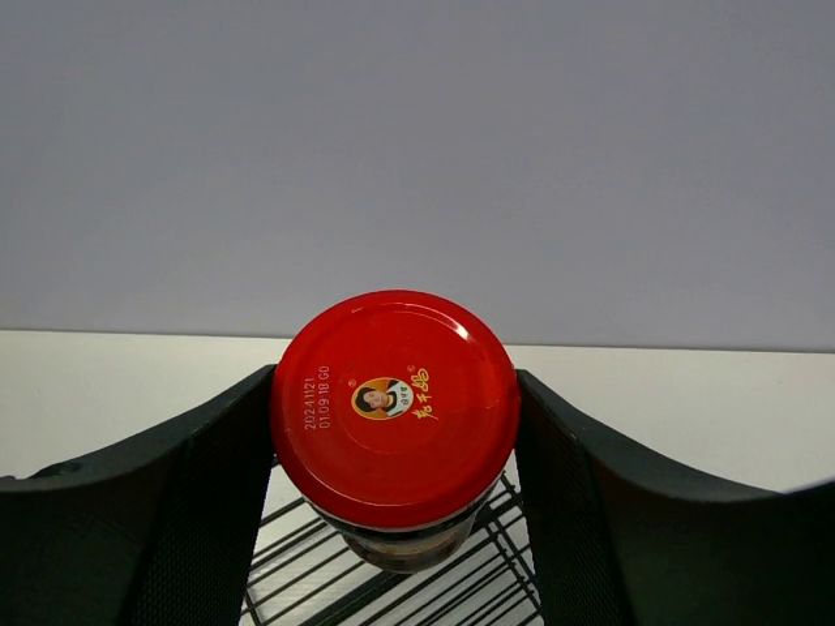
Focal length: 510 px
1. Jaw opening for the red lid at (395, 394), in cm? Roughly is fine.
6
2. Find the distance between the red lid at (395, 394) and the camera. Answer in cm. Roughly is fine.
12
